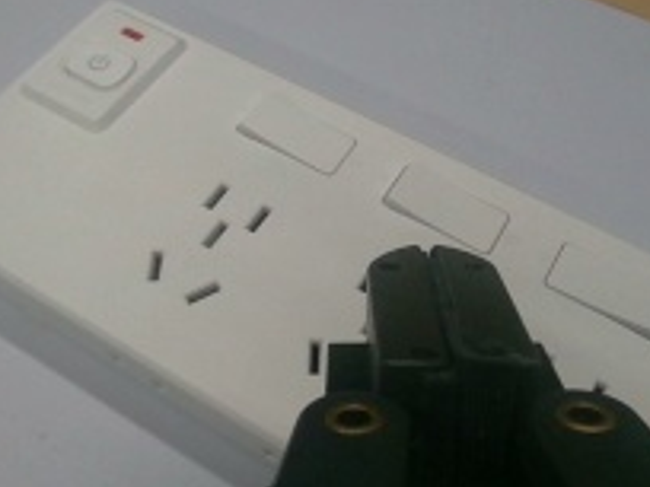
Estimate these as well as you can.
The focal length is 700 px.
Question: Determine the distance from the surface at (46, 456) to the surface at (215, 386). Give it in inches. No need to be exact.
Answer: It comes to 2 inches.

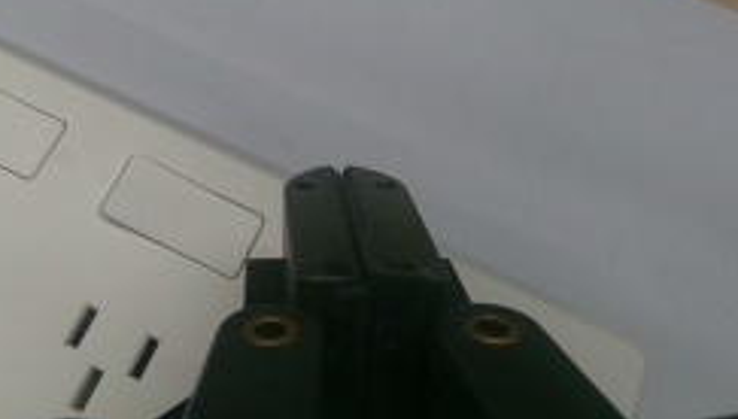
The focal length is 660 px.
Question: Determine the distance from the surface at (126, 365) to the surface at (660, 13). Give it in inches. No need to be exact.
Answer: It comes to 7 inches.

